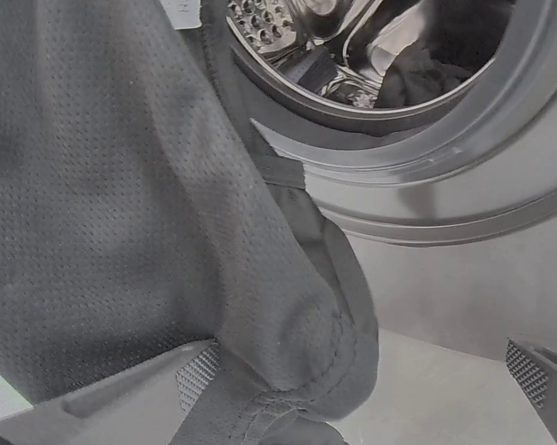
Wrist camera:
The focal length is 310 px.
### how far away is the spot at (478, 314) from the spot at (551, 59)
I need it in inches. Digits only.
10.1

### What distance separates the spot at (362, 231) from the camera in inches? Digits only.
11.2

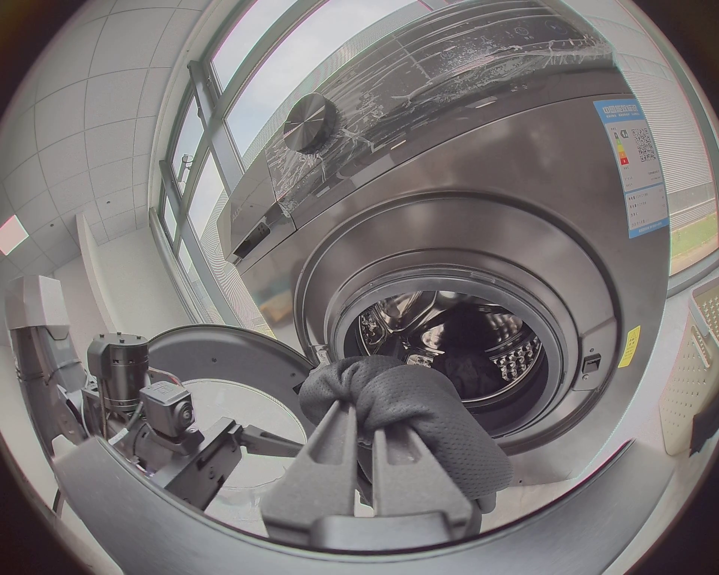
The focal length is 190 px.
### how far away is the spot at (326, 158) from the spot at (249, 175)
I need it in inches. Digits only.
5.8

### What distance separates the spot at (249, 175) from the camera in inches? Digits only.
9.0

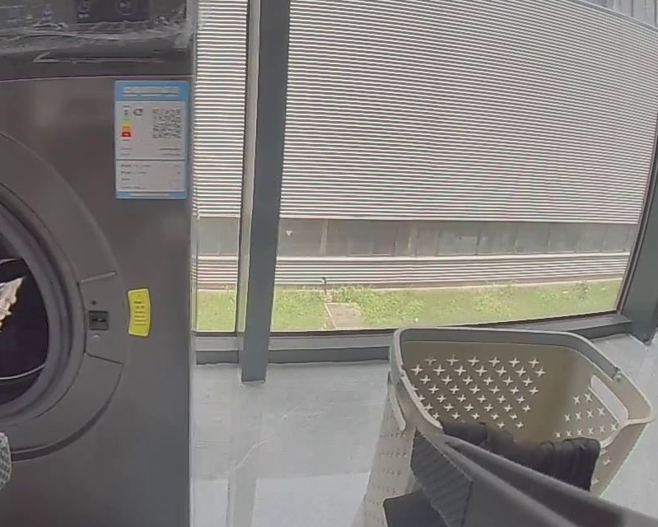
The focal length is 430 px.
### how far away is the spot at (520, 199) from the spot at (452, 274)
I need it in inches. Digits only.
12.4

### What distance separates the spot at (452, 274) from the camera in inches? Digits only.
53.5

